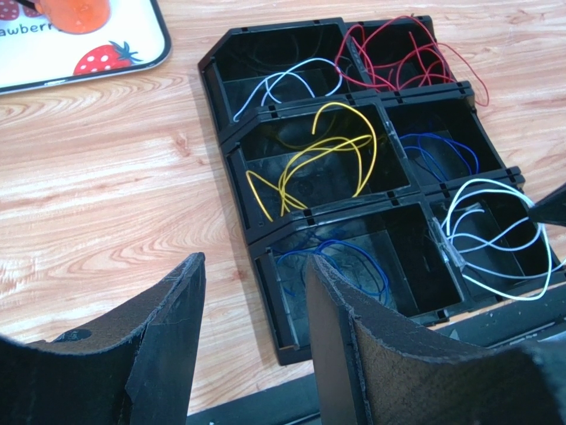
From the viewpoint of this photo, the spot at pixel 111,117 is 445 mm away.
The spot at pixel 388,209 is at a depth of 381 mm.
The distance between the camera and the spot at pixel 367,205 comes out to 376 mm.
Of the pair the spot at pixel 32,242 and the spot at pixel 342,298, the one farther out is the spot at pixel 32,242.
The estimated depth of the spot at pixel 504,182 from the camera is 431 mm.
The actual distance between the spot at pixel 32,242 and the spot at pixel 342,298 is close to 385 mm.
